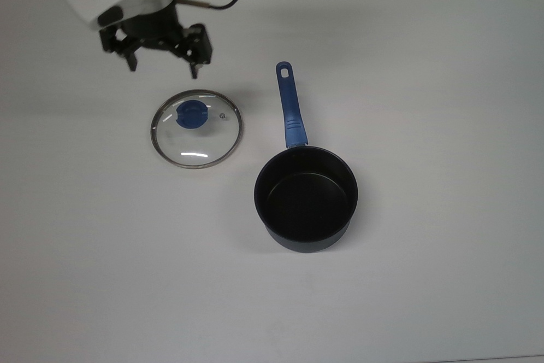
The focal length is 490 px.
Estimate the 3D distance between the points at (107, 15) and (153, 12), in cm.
6.2
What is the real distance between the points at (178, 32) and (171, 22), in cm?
3.0
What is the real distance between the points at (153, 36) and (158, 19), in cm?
2.9
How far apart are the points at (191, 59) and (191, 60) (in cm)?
0.4
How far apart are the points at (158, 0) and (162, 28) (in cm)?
5.5
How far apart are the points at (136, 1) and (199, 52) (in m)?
0.142
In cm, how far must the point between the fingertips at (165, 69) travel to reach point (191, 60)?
7.0
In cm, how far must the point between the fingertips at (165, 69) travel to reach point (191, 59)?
7.2
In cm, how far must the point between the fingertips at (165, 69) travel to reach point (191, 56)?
7.3
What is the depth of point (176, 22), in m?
0.652
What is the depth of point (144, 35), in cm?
63.1
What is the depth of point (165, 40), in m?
0.674
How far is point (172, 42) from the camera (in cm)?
68.3
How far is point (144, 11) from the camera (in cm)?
58.5
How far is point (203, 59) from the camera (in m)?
0.711
